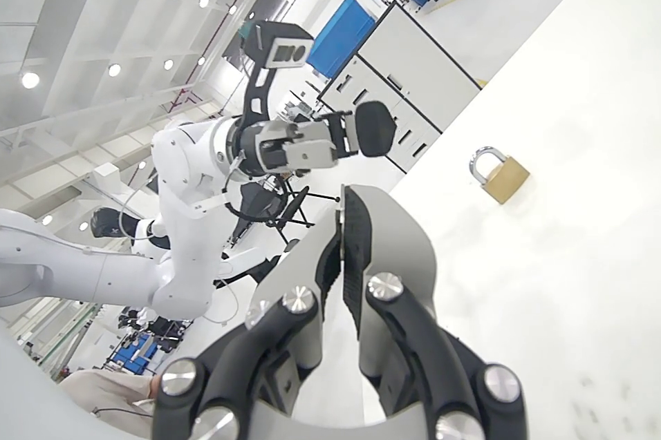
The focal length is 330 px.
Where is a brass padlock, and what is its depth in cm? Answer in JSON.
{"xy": [507, 176], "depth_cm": 34.8}
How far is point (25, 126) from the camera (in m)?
3.974
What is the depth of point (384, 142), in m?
0.283
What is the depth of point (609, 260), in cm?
22.1
